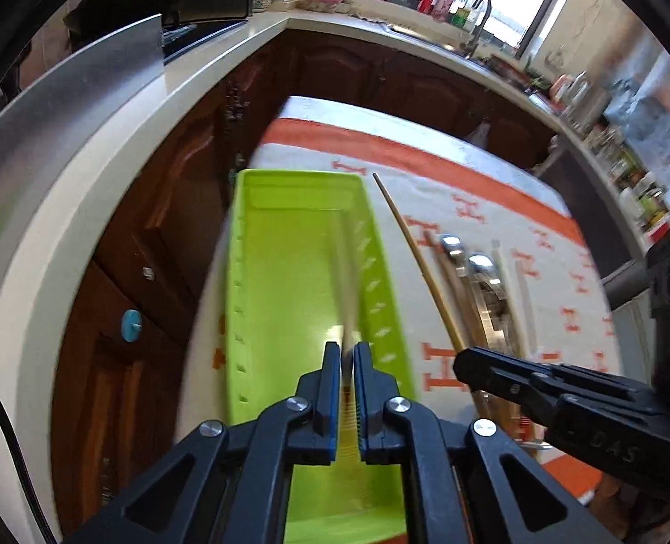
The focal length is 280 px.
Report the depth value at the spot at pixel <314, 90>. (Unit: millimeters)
Roughly 778 millimeters from the viewpoint.

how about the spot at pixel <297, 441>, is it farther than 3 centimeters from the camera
Yes

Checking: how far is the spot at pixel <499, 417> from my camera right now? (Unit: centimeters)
The depth is 18.2 centimeters.

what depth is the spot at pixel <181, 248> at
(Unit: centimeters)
It's about 38.9 centimeters away.

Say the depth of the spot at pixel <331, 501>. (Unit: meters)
Close to 0.151 meters.

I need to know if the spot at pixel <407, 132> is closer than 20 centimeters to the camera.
No

